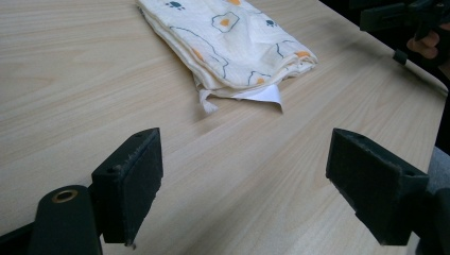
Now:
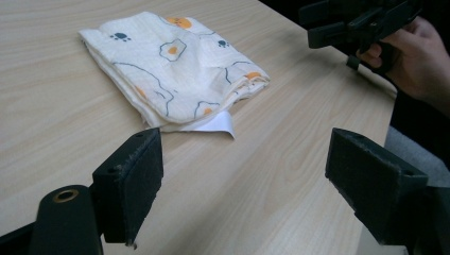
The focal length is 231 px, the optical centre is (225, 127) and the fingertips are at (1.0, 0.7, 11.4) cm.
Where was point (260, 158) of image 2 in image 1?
[309, 134]
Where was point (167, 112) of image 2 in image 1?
[224, 74]
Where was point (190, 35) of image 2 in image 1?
[242, 10]
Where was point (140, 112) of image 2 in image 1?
[196, 74]
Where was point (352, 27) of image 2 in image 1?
[414, 8]
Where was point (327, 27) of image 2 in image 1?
[384, 7]
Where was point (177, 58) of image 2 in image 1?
[230, 29]
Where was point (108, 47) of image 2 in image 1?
[165, 13]
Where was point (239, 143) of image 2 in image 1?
[287, 118]
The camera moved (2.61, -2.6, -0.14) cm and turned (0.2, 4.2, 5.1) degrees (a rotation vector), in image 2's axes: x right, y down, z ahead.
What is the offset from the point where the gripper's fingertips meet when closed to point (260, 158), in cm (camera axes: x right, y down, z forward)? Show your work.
Same point in image 1: (309, 134)
Lens distortion: small
Without the rotation = (309, 134) rotated by (-0.2, -4.2, -5.1) degrees = (291, 128)
Shift in x = 291 - 260 = 31 px
Pixels from centre = 291 - 225 = 66 px
Depth = (focal length · move right - pixels from centre · move ahead) / shift = (231 · 2.61 - 66 · (-0.14)) / 31 = (602.91 - (-9.24)) / 31 = 612.15 / 31 = 19.7 cm
Right of the camera = (x - centre x) · depth / focal length = (260 - 225) · 19.7 / 231 = 3.0 cm
Down from the camera = (y - centre y) · depth / focal length = (158 - 127) · 19.7 / 231 = 2.6 cm
Offset = (right, down, depth) - fingertips = (3.0, 2.6, 19.7) - (1.0, 0.7, 11.4) = (2.0, 1.9, 8.3) cm
Between the fingers? no
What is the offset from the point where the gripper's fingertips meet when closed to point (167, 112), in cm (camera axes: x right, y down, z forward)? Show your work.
Same point in image 1: (224, 74)
Lens distortion: small
Without the rotation = (224, 74) rotated by (-0.2, -4.2, -5.1) degrees = (202, 76)
Shift in y = 76 - 112 = -36 px
Pixels from centre = 76 - 127 = -51 px
Depth = (focal length · move down - pixels from centre · move ahead) / shift = (231 · (-2.6) - (-51) · (-0.14)) / (-36) = (-600.6 - 7.14) / (-36) = -607.74 / (-36) = 16.9 cm
Right of the camera = (x - centre x) · depth / focal length = (167 - 225) · 16.9 / 231 = -4.2 cm
Down from the camera = (y - centre y) · depth / focal length = (112 - 127) · 16.9 / 231 = -1.1 cm
Offset = (right, down, depth) - fingertips = (-4.2, -1.1, 16.9) - (1.0, 0.7, 11.4) = (-5.2, -1.8, 5.5) cm
Between the fingers? no
